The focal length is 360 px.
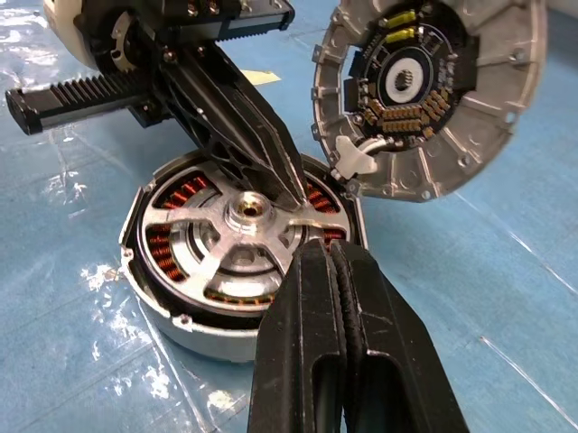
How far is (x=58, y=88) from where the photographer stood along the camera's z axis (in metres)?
0.12

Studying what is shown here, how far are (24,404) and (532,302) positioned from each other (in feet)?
0.73

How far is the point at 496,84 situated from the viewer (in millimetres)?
104

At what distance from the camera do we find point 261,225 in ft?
0.43

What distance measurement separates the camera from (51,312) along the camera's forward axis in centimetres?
15.0

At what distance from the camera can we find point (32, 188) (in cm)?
19.5

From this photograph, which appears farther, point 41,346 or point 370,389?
point 41,346

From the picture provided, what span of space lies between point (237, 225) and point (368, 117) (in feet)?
0.23

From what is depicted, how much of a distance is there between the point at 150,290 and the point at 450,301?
136 mm

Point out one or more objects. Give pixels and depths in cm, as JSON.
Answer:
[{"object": "motor housing", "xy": [194, 336], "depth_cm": 11.9}, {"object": "spoked rotor", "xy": [246, 219], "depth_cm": 12.9}]

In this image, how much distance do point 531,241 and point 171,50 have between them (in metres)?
0.21

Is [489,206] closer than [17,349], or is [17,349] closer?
[17,349]

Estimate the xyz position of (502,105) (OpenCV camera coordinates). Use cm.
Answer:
(6.3, -3.4, 10.3)

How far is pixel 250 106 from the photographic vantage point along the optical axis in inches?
5.37

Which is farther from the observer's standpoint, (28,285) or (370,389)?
(28,285)

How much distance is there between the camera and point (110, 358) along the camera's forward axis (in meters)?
0.14

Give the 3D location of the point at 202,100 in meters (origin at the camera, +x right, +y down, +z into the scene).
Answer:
(-0.031, -0.044, 0.131)

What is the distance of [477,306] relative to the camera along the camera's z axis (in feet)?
0.56
